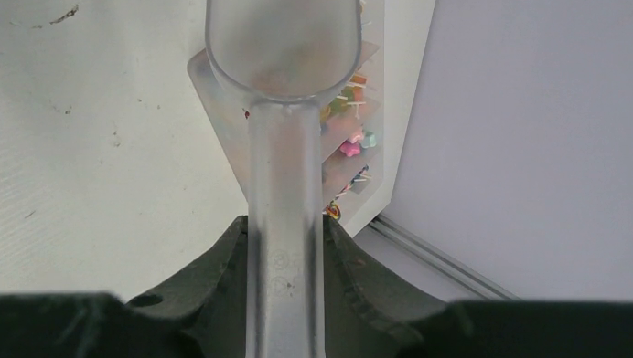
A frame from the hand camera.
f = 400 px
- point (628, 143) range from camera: 482 mm
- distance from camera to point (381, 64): 393 mm
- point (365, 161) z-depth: 483 mm
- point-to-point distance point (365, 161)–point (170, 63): 274 mm
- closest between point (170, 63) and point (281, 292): point (281, 292)
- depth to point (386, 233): 809 mm
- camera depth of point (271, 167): 127 mm
